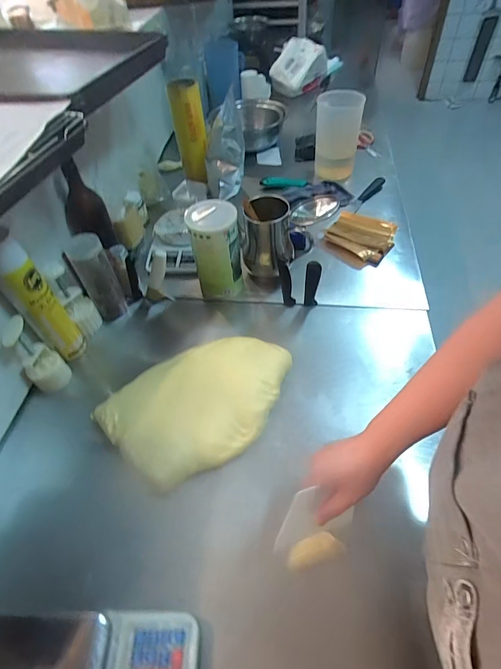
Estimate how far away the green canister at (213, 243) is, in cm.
80.0
